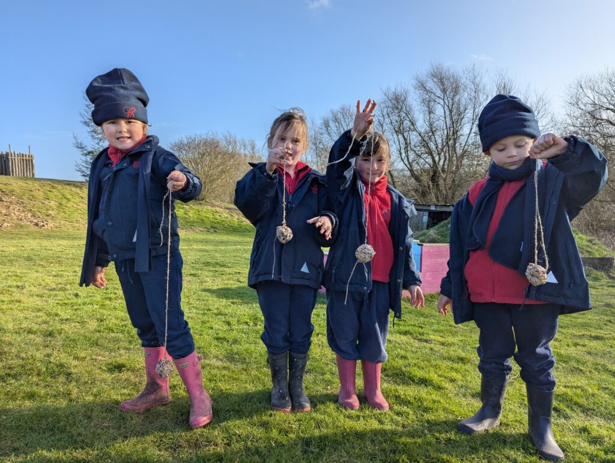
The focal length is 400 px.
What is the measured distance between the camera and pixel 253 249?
2.61 m

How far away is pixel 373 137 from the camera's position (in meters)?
2.54

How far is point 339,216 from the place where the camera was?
102 inches

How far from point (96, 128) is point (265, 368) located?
22308mm

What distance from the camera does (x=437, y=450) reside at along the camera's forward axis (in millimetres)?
2152

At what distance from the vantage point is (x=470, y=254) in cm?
237

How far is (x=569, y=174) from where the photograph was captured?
195 centimetres

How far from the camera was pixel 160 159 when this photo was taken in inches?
91.4

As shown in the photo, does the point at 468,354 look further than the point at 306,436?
Yes

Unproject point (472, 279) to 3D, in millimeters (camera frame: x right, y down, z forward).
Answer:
(962, 279, 2309)

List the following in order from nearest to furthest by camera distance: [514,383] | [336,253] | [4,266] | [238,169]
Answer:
[336,253] → [514,383] → [4,266] → [238,169]

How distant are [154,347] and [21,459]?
0.81 meters

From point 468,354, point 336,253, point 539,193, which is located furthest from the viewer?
point 468,354

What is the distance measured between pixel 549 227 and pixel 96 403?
2.84m

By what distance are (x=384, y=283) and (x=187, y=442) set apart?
1478 millimetres

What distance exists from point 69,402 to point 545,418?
9.37ft

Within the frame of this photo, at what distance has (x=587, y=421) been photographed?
8.46 feet

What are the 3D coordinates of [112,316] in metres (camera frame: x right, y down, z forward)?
(-2.24, 0.97, 4.55)

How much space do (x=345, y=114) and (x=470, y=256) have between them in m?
27.0

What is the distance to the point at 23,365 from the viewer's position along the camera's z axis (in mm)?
3035

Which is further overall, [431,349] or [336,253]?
[431,349]

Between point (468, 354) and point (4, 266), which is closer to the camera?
point (468, 354)

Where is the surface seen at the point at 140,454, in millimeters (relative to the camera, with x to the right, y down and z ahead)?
(-857, 1145, 2035)
